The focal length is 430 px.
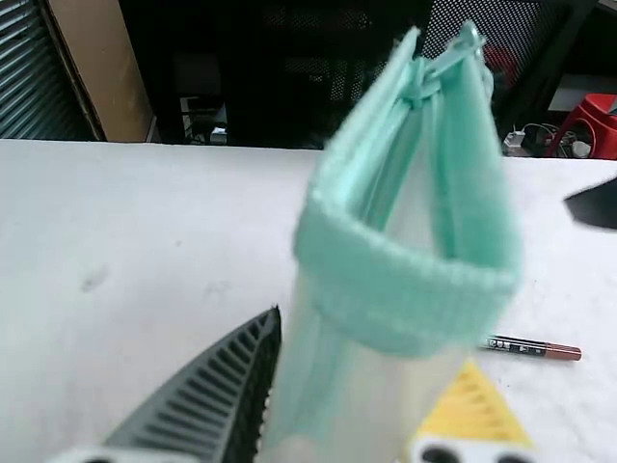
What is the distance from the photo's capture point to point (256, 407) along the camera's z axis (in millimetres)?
104

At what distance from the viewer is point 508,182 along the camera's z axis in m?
0.47

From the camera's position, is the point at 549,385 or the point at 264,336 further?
the point at 549,385

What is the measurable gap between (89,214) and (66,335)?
12.9 cm

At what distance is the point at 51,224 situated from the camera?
1.202 feet

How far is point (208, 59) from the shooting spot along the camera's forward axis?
142.0 cm

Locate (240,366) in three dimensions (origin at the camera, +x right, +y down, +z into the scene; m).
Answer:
(-0.016, 0.032, 0.104)

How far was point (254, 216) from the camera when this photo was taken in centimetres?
39.5

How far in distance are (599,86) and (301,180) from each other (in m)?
1.85

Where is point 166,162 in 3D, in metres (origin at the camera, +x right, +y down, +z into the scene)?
(-0.147, -0.071, 0.449)

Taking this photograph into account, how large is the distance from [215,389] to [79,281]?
0.888 ft

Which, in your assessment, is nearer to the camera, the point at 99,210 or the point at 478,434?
the point at 478,434

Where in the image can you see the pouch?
(404, 280)

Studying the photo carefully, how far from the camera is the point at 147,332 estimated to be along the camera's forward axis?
11.51 inches

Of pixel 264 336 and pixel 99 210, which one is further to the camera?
pixel 99 210

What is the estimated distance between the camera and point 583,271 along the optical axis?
37.3cm

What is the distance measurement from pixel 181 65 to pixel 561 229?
1324mm

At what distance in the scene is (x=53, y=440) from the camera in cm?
23.5
